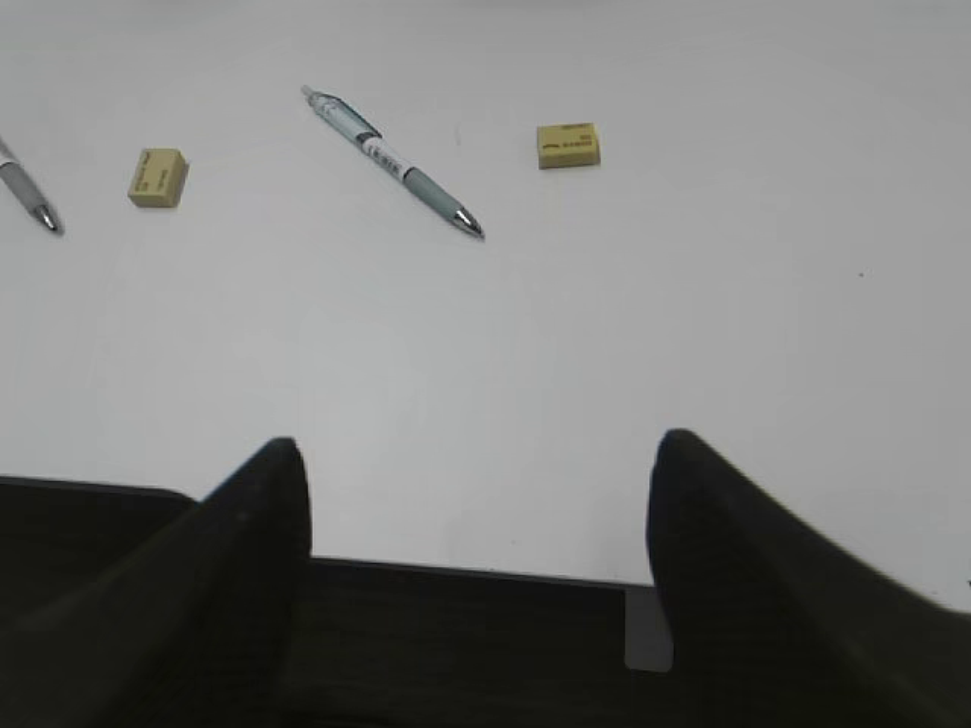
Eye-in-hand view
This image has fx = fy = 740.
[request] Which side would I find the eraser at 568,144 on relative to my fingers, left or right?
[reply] right
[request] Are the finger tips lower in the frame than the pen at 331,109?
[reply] yes
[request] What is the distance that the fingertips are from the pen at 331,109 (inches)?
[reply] 14.0 inches
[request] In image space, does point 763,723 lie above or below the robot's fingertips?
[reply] below
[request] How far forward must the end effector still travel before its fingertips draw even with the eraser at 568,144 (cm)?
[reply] 31.1 centimeters
